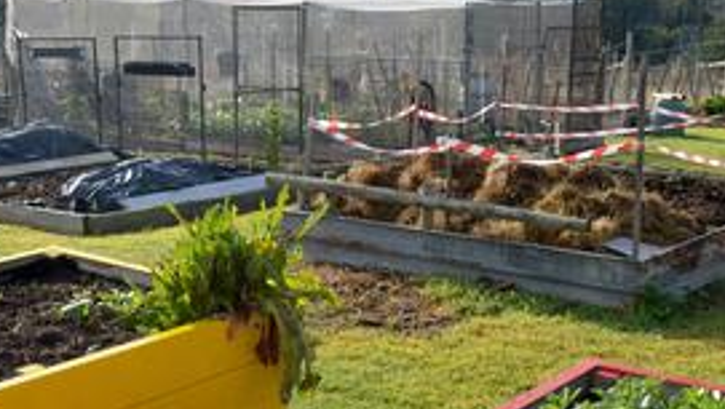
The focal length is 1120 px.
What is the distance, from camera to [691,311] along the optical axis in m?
8.49

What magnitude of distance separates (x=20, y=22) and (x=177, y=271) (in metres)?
19.6

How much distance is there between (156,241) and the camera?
11128mm

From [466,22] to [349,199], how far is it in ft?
27.3

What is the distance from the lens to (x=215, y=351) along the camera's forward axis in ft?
15.3

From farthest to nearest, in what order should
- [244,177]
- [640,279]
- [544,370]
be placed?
[244,177]
[640,279]
[544,370]

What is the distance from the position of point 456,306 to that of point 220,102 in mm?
12179

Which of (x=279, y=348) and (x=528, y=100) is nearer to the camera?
(x=279, y=348)

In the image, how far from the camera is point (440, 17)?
18368 millimetres

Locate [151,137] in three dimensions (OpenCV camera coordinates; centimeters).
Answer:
(-377, -119, 1970)

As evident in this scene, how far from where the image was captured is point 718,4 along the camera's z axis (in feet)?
212

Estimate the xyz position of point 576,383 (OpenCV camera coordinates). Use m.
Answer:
(0.81, 0.69, 4.34)

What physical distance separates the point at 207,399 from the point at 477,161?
693 centimetres

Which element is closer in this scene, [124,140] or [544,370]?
[544,370]

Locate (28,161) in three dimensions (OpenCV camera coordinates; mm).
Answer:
(-4693, -603, 15384)

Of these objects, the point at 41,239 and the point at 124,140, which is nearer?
the point at 41,239

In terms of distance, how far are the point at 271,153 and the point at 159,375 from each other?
12379 millimetres

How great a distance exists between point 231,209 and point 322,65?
14827 millimetres

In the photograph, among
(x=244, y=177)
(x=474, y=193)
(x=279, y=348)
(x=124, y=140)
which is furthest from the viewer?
(x=124, y=140)

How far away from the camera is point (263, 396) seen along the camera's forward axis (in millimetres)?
4968

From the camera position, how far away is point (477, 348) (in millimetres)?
7462

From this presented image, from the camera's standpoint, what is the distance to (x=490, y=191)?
33.2ft

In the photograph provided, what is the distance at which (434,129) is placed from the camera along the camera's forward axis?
1782cm
